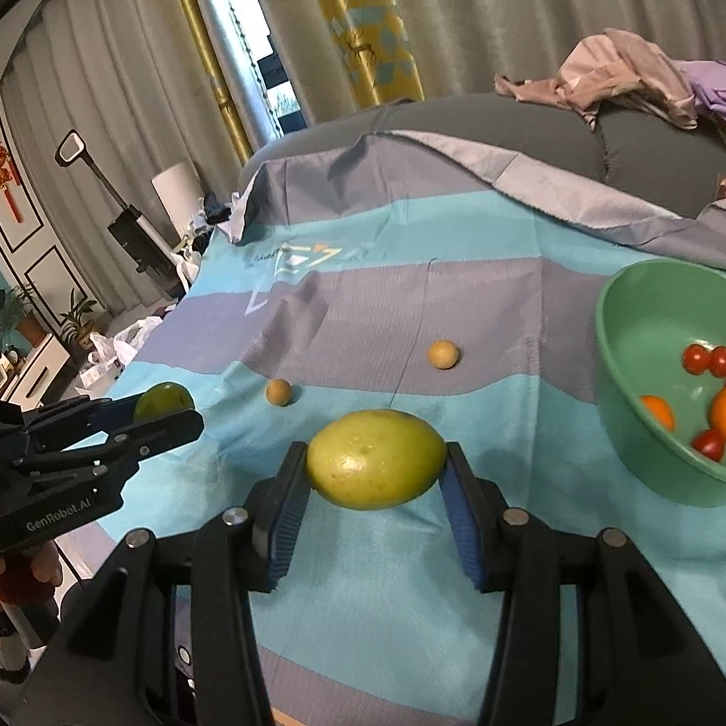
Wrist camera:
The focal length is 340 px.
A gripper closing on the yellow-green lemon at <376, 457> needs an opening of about 3.2 centimetres.
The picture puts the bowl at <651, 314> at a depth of 23.4 centimetres.
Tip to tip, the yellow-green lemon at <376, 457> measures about 4.5 centimetres.
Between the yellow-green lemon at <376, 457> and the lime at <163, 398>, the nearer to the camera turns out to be the yellow-green lemon.
